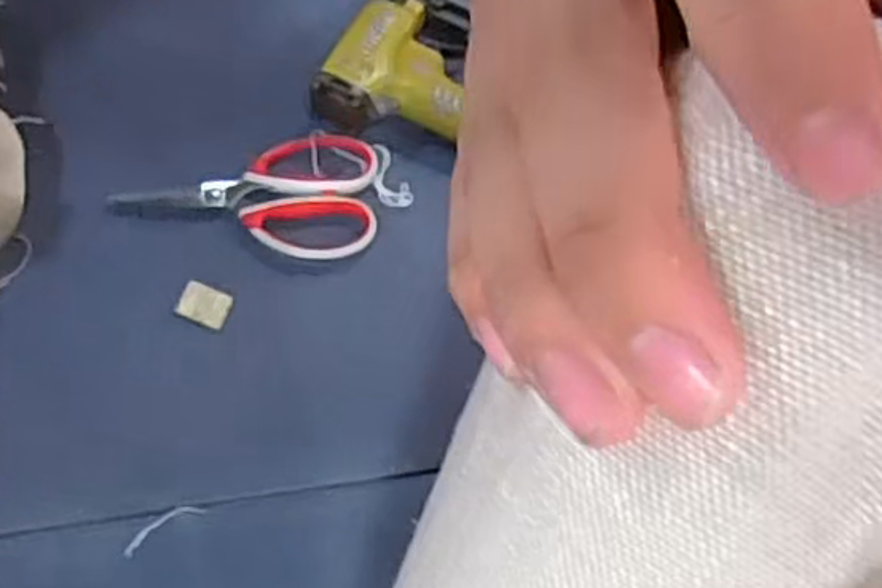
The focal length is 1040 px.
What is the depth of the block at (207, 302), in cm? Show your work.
Opposite edges: (180, 295), (228, 316)
Actual size across the view: about 3.7 cm
Size in pixels = sqrt((228 - 180)^2 + (316 - 295)^2) = 52 px
Distance from the camera = focal length * actual size / size in pixels = 1040 * 3.7 / 52 = 74.0 cm
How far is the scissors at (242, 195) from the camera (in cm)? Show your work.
Opposite edges: (109, 198), (374, 239)
Actual size across the view: about 19.1 cm
Size in pixels = sqrt((374 - 109)^2 + (239 - 198)^2) = 268 px
Distance from the camera = focal length * actual size / size in pixels = 1040 * 19.1 / 268 = 74.1 cm
